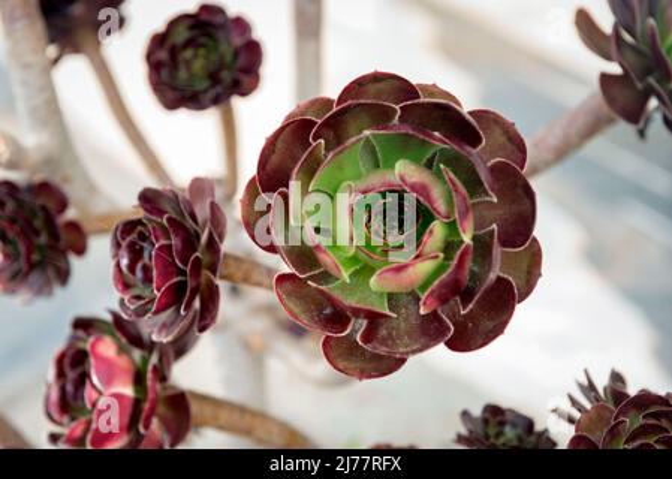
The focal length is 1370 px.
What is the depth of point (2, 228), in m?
0.85
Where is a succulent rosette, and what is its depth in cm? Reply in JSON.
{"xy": [397, 222], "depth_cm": 64.0}
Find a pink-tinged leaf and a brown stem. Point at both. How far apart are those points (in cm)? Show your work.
Pink-tinged leaf: pixel (404, 330), depth ≈ 63.9 cm
Brown stem: pixel (118, 104), depth ≈ 94.2 cm
Offset across the image ≈ 22.7 cm
Depth offset = 94.2 - 63.9 = 30.3 cm
Straight-line distance = √(offset across the image² + depth offset²) = √(22.7² + 30.3²) = 37.9 cm
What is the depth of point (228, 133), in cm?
94.5
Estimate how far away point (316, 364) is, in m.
1.24
